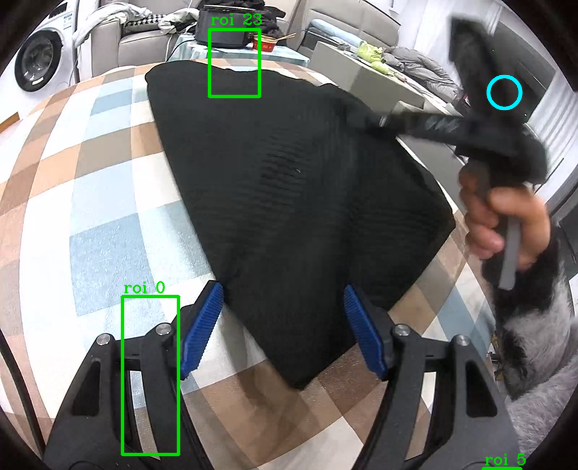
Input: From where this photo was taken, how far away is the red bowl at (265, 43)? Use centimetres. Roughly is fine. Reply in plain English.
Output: About 86 cm from the camera.
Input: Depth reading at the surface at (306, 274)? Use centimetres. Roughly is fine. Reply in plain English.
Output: Approximately 14 cm.
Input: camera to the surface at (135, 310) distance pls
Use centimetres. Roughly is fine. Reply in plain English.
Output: Roughly 12 cm.
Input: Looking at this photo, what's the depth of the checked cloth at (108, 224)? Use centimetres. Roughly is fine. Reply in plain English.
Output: Roughly 14 cm.
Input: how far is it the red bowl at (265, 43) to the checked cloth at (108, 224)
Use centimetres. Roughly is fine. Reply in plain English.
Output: ~122 cm
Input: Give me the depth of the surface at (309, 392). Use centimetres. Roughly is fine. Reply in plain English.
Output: Approximately 12 cm.
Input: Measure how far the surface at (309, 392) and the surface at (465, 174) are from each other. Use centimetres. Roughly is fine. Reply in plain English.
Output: Roughly 19 cm in a straight line.
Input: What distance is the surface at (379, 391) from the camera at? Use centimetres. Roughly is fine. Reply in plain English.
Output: 13 cm from the camera.
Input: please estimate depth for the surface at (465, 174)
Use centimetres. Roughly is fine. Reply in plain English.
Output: I'd say 12 cm.
